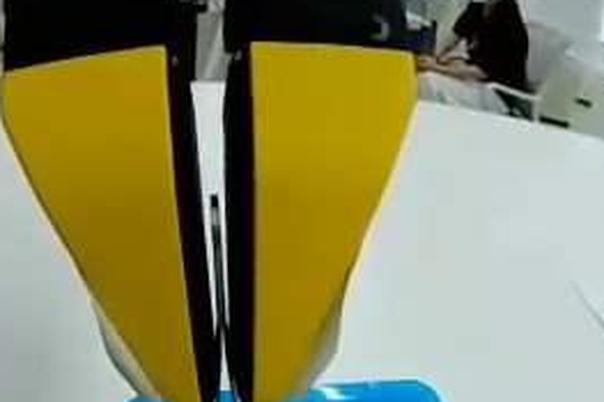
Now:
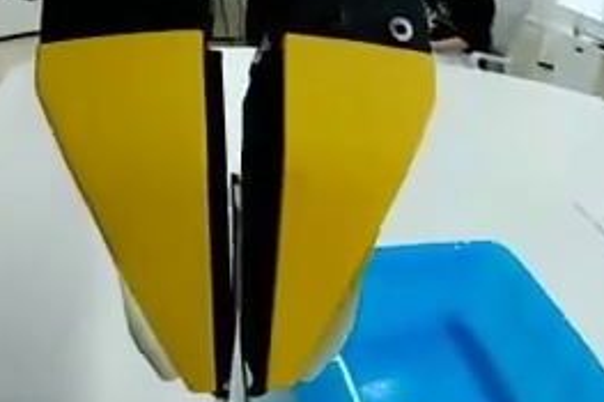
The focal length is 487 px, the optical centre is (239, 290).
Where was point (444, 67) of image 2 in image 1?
[458, 111]
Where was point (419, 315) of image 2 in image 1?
out of view
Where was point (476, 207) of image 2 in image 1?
[448, 295]
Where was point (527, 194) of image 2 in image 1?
[517, 275]
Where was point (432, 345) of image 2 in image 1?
out of view
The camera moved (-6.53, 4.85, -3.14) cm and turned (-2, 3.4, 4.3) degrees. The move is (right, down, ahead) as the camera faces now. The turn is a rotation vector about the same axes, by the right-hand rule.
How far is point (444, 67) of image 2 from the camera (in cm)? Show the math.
Same point in image 1: (458, 111)
Lens distortion: too large to triangulate
Depth by eye ≈ 69.7 cm
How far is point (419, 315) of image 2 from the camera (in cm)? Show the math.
Same point in image 1: out of view, so can't triangulate
Depth by eye ≈ 23.6 cm
